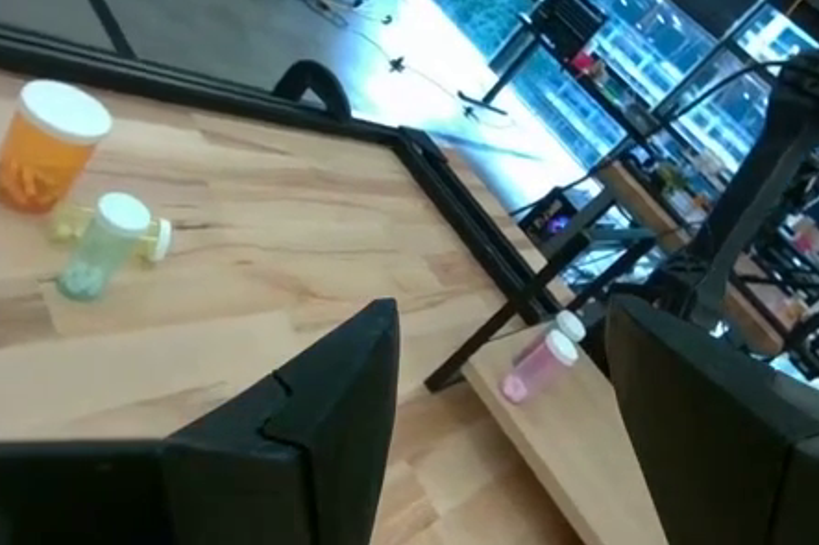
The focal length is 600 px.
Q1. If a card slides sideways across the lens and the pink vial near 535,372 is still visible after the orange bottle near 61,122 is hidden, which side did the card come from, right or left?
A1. left

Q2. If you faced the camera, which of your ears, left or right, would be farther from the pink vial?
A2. right

